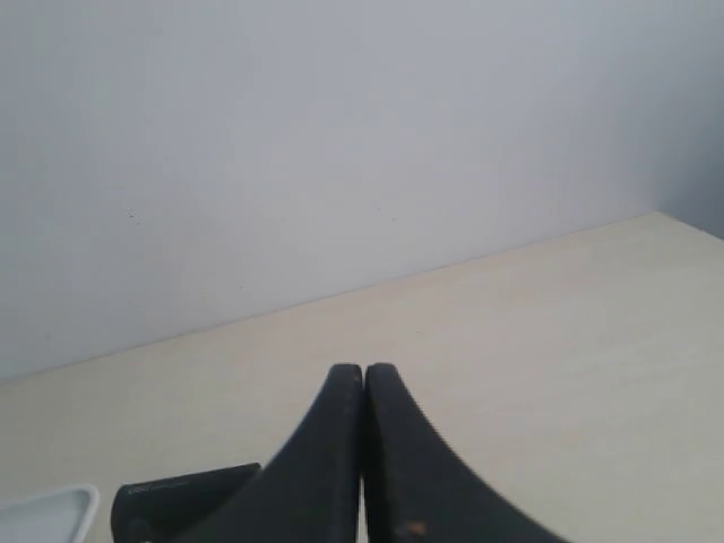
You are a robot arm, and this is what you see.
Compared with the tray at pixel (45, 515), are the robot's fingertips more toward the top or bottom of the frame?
Top
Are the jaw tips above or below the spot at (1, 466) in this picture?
Above
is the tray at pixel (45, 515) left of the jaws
Yes
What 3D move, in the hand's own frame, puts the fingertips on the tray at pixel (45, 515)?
Left: 24.2 cm, down: 27.5 cm and forward: 23.9 cm
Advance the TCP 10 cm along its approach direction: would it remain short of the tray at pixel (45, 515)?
Yes
